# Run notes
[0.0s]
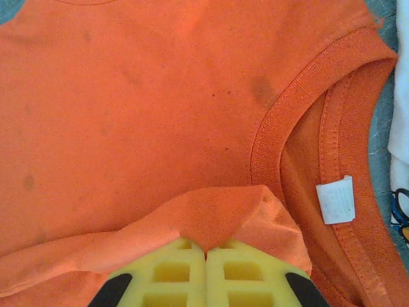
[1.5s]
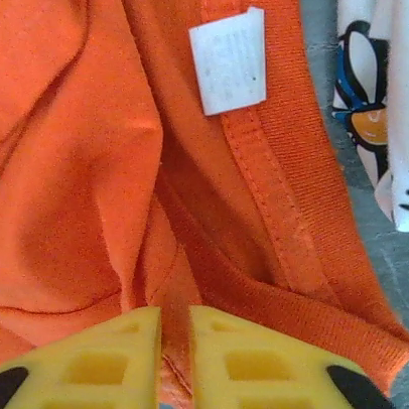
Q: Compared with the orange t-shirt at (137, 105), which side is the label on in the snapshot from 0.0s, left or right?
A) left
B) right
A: B
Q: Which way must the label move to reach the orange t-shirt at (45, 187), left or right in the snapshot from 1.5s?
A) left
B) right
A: A
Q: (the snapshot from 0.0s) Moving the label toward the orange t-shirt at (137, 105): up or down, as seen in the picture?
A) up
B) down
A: A
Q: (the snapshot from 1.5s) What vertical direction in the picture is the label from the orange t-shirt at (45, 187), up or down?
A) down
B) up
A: B
